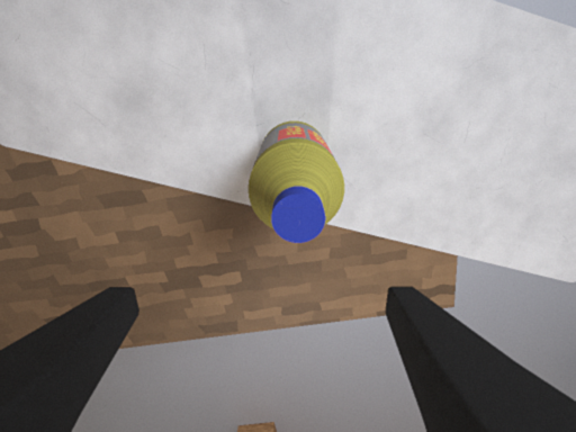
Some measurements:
Query: distance camera the bottle @ <295, 176>
(Unit: cm) Answer in JSON.
Result: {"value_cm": 19.0}
Query: distance camera the spot at pixel <192, 372>
(Unit: cm) Answer in JSON.
Result: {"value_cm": 153.6}
Query: distance camera the spot at pixel <424, 180>
(Unit: cm) Answer in JSON.
Result: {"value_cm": 32.5}
Query: distance camera the spot at pixel <322, 307>
(Unit: cm) Answer in JSON.
Result: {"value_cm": 39.3}
Query: distance camera the spot at pixel <286, 266>
(Unit: cm) Answer in JSON.
Result: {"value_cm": 36.8}
